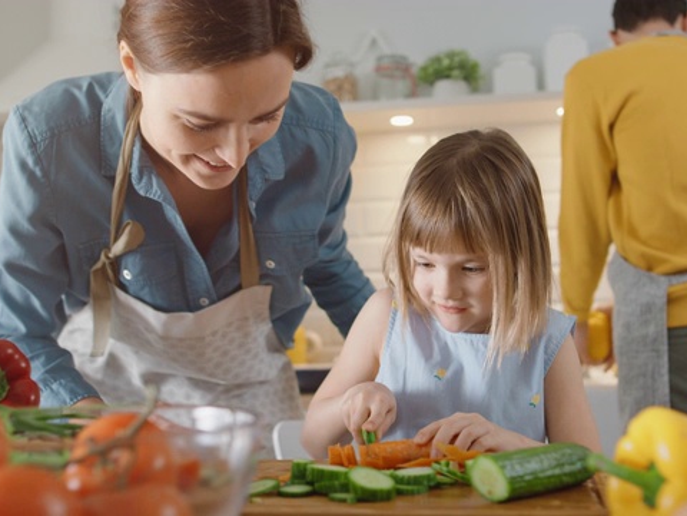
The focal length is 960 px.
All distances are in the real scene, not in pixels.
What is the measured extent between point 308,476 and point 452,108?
239 centimetres

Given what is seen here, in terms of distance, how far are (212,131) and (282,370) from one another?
688 mm

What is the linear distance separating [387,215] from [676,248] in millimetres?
1604

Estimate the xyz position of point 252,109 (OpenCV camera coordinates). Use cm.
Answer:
(-12, -19, 127)

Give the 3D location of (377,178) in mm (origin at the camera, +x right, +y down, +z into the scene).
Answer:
(126, -297, 3600)

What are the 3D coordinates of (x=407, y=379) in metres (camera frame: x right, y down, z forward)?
(0.10, 0.19, 1.54)

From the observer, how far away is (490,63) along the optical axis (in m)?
3.46

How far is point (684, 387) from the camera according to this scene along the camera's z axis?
2061mm

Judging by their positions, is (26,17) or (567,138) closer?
(567,138)

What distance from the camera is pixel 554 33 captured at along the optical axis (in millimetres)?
3311

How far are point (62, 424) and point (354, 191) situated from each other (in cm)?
296

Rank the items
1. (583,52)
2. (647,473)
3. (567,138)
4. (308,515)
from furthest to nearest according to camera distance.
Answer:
(583,52)
(567,138)
(308,515)
(647,473)

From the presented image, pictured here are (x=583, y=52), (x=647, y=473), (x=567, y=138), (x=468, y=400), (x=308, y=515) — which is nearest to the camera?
(x=647, y=473)

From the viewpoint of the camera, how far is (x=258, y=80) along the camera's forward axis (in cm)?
126

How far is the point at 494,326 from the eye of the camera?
1.44 metres

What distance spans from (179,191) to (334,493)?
2.71ft

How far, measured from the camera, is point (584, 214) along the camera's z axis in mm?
2251

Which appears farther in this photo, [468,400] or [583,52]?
[583,52]

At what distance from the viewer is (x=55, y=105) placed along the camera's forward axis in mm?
1533

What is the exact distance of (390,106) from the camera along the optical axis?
3231 mm

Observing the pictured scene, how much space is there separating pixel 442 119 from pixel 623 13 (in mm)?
1030

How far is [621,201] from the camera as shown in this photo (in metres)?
2.24

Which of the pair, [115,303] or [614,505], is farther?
[115,303]
